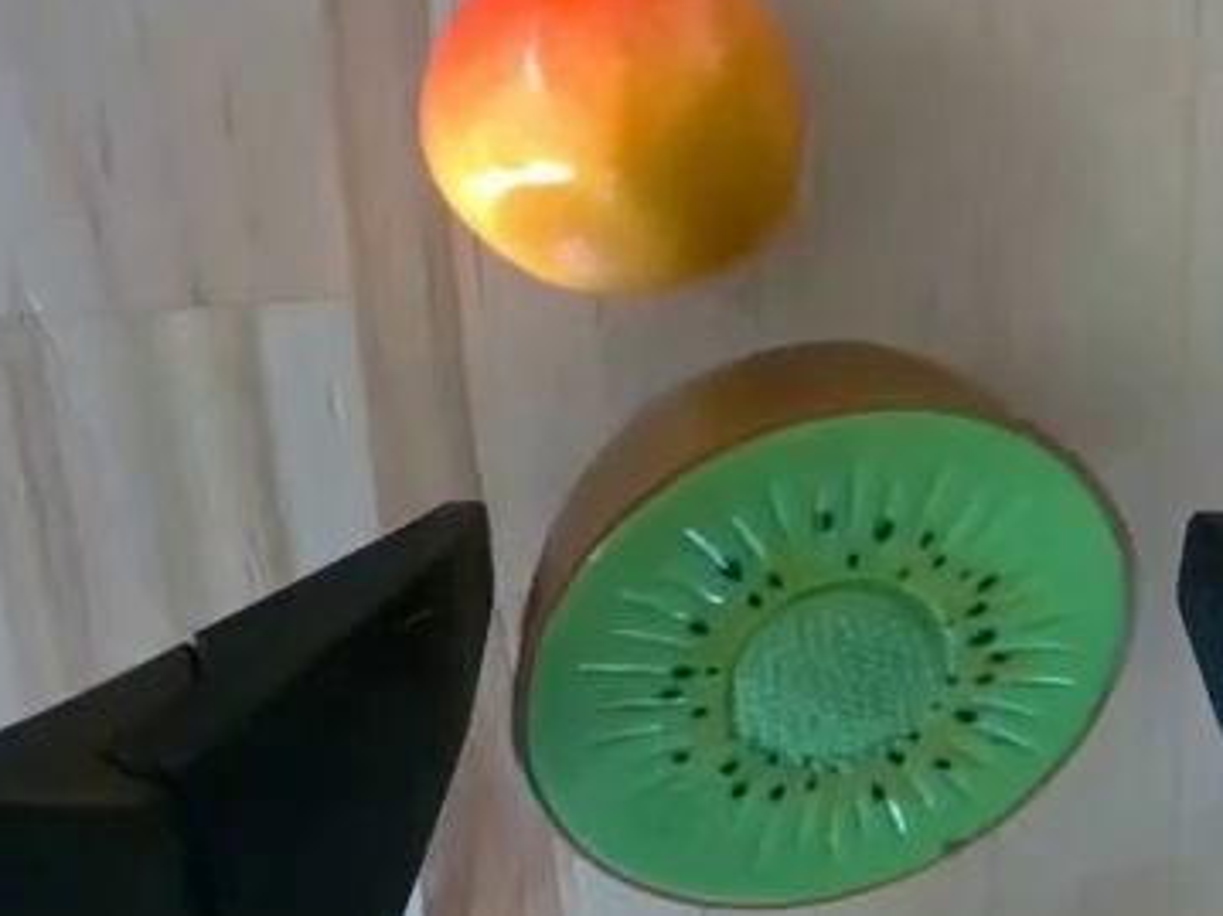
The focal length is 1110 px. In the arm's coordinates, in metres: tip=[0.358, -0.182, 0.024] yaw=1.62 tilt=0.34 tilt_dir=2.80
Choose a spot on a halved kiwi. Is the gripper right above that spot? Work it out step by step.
Halved kiwi: at (826, 645)
Where the gripper would land: (841, 579)
Gap right in the image ~ -0.007 m
Gap up in the image ~ 0.000 m
Image right, in the arm's axes = (cos(yaw), sin(yaw)) = (cos(1.62), sin(1.62)) = (-0.049, 0.999)
Image up, in the arm's axes = (-sin(yaw), cos(yaw)) = (-0.999, -0.049)
Move = gap right * image right + gap up * image up = -0.007 * (-0.049, 0.999) + 0.000 * (-0.999, -0.049) = (0.000, -0.007) m
Target = tip + move = (0.358, -0.182) + (0.000, -0.007) = (0.358, -0.189) m
Distance to move = sqrt(0.000**2 + (-0.007)**2) = 0.007 m
Lined up (within 0.02 m)? 0.007 < 0.02, so yes
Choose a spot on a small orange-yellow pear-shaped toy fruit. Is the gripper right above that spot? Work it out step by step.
Small orange-yellow pear-shaped toy fruit: at (614, 124)
Where the gripper would land: (841, 579)
Gap right in the image ~ -0.023 m
Gap up in the image ~ 0.040 m
Image right, in the arm's axes = (cos(yaw), sin(yaw)) = (cos(1.62), sin(1.62)) = (-0.049, 0.999)
Image up, in the arm's axes = (-sin(yaw), cos(yaw)) = (-0.999, -0.049)
Move = gap right * image right + gap up * image up = -0.023 * (-0.049, 0.999) + 0.040 * (-0.999, -0.049) = (-0.039, -0.025) m
Target = tip + move = (0.358, -0.182) + (-0.039, -0.025) = (0.319, -0.207) m
Distance to move = sqrt((-0.039)**2 + (-0.025)**2) = 0.046 m
Lined up (within 0.02 m)? 0.046 >= 0.02, so no
